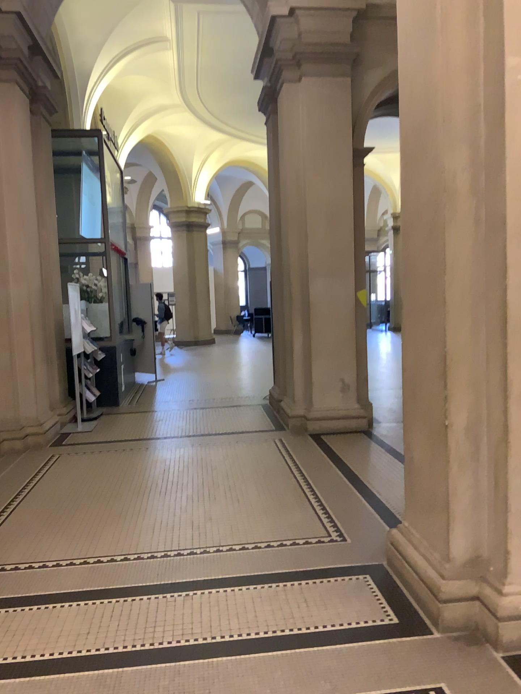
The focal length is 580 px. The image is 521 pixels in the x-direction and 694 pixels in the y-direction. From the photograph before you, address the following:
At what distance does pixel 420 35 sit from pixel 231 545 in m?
2.98

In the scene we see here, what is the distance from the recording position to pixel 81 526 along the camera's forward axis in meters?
3.94

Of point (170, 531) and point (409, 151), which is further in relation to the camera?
point (170, 531)

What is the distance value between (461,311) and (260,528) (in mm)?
2004

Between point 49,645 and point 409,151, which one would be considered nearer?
point 49,645

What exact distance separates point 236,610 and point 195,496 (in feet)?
5.53

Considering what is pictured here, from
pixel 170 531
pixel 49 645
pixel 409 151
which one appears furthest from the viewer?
pixel 170 531

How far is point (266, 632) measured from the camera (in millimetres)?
2631

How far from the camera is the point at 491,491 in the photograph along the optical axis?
2641 mm

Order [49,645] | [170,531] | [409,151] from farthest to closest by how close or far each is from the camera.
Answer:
[170,531], [409,151], [49,645]

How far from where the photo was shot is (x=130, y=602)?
2939mm

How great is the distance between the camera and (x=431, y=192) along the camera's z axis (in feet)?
8.66

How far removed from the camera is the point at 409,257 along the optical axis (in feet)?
9.14

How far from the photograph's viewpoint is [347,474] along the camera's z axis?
477 centimetres

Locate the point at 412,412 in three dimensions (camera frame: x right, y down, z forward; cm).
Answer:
(77, 36, 289)

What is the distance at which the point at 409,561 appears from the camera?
117 inches

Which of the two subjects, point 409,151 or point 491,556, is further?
point 409,151

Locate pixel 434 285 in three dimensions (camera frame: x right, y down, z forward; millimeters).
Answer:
(822, -258, 2713)

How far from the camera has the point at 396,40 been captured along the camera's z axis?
2920 millimetres

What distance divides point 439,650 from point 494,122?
2.27 meters

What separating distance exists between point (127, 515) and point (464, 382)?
2.59m

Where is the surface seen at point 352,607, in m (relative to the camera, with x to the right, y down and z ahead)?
(0.45, 1.30, 2.81)

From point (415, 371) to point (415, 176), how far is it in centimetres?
94
